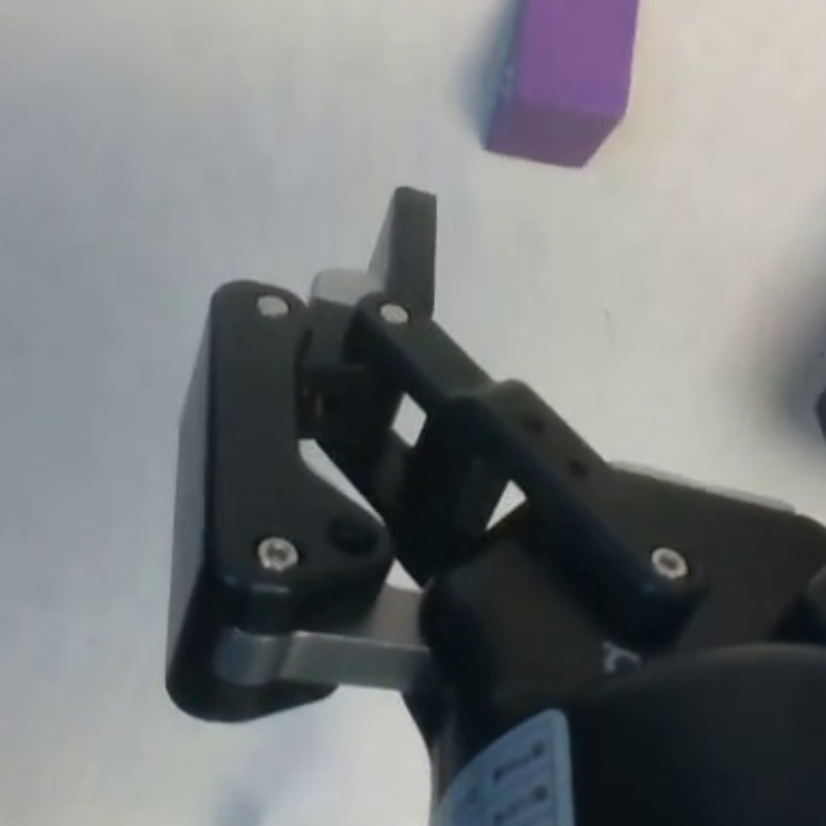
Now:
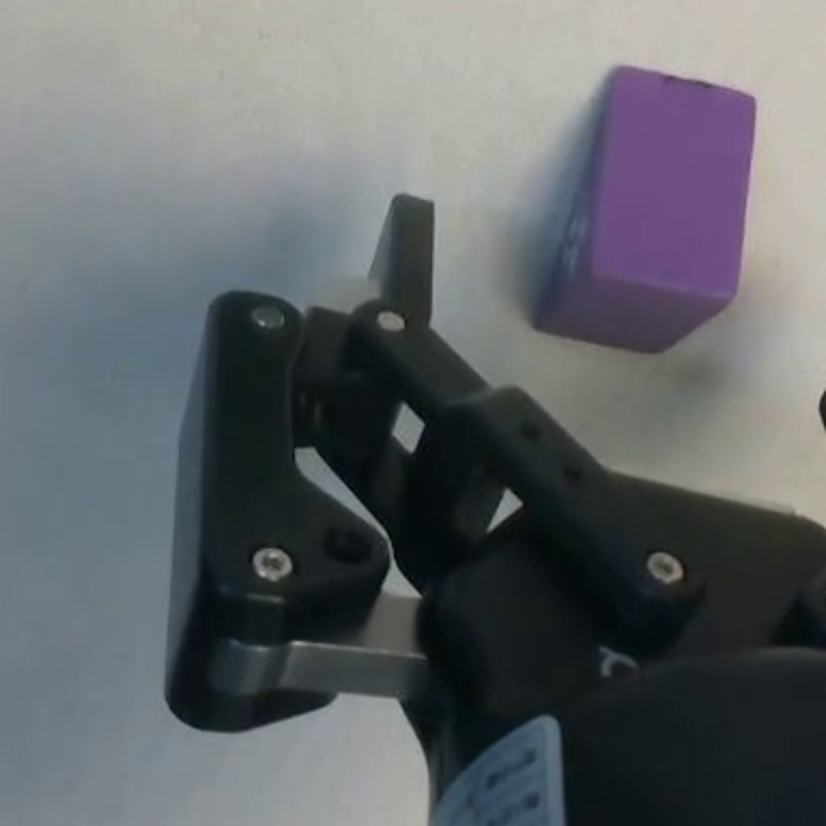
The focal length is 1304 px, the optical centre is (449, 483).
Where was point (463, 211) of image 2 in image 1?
[426, 57]
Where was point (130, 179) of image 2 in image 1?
[173, 35]
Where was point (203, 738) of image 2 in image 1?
hidden
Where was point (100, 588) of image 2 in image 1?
[154, 371]
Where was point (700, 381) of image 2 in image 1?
[614, 192]
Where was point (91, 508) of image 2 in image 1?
[146, 304]
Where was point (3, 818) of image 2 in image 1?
[80, 568]
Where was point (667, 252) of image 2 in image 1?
[575, 81]
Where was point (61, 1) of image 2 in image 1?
out of view
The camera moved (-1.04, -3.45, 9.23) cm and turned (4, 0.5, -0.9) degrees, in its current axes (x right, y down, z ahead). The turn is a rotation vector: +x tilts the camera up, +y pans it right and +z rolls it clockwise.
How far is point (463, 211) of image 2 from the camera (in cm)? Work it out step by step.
Match in image 1: (426, 57)
Lens distortion: small
With the camera's turn undone = (426, 57) rotated by (-4, -0.5, 0.9) degrees = (421, 155)
Disparity in y = 155 - 211 = -56 px
Pixels from centre = 155 - 483 = -328 px
Depth = (focal length · move down - pixels from centre · move ahead) / disparity = (1304 · (-3.45) - (-328) · 9.23) / (-56) = (-4498.8 - (-3027.44)) / (-56) = -1471.36 / (-56) = 26.3 cm
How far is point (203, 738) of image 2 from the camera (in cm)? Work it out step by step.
Match in image 1: hidden, so can't triangulate
Depth ≈ 35.8 cm
